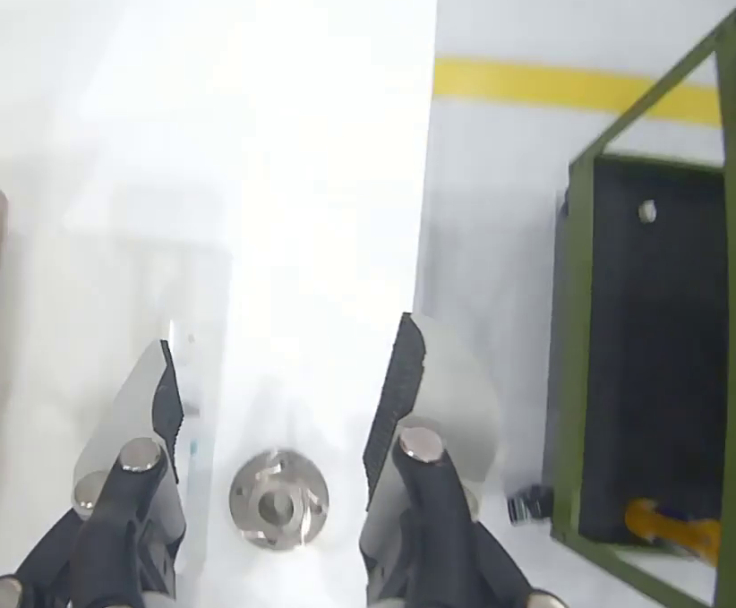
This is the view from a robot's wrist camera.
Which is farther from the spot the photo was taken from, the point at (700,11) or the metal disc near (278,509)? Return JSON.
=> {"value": "point at (700,11)"}
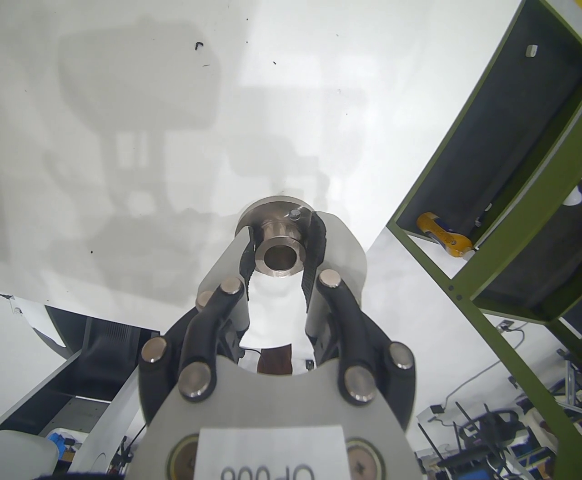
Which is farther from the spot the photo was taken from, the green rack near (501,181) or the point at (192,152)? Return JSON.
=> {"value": "green rack near (501,181)"}
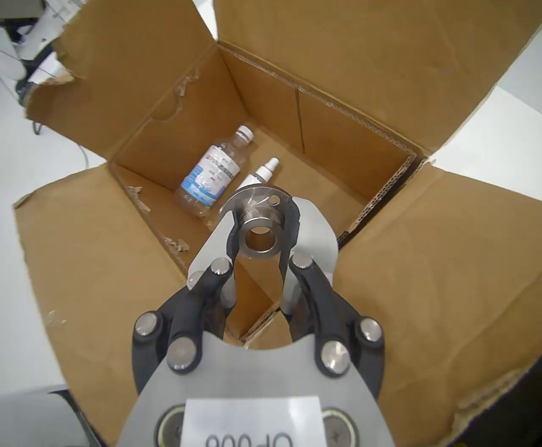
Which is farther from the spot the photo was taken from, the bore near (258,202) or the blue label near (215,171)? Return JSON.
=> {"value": "blue label"}
